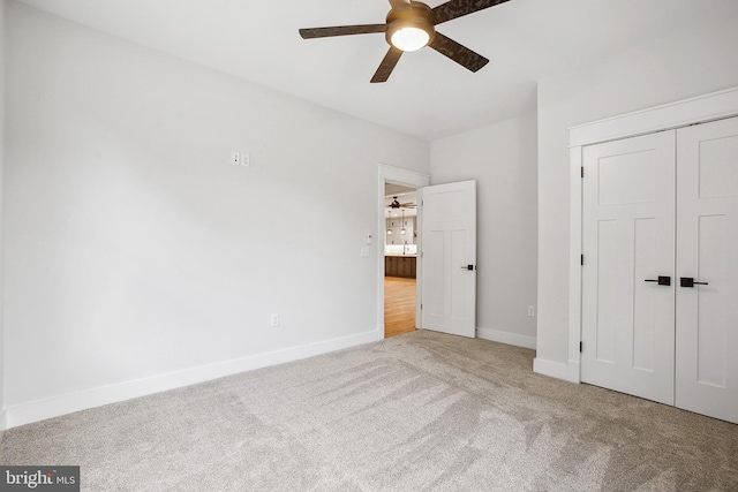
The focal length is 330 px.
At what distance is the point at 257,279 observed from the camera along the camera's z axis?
3264 millimetres

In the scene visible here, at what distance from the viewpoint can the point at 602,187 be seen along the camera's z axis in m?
2.87

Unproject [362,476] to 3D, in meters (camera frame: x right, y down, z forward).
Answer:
(-0.03, 1.20, 1.70)

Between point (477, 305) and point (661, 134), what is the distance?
270cm

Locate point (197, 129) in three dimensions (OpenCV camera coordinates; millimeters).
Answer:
(-1524, -1037, 2902)

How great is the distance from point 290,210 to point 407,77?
5.82 feet

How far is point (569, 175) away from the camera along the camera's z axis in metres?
3.03

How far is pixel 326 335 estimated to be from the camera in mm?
3812

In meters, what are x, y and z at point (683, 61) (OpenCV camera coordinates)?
(2.39, -1.40, 2.48)

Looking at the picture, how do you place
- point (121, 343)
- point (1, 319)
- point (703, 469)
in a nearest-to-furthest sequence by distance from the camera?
point (703, 469), point (1, 319), point (121, 343)

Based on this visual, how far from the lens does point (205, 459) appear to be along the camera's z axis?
1.83 m

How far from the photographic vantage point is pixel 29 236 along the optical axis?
2205 mm

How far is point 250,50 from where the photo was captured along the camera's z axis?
272cm

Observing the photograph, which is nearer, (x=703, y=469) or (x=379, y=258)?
(x=703, y=469)

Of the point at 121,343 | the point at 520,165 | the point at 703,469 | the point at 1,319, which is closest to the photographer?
the point at 703,469

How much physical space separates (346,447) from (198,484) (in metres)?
0.78

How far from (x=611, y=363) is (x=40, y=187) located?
4604 mm

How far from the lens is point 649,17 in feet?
7.64

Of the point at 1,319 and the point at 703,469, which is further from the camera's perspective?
the point at 1,319

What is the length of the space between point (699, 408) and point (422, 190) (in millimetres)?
3622

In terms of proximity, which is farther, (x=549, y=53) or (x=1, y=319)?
(x=549, y=53)

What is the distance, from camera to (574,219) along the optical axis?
298cm

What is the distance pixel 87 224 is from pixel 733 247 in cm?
463
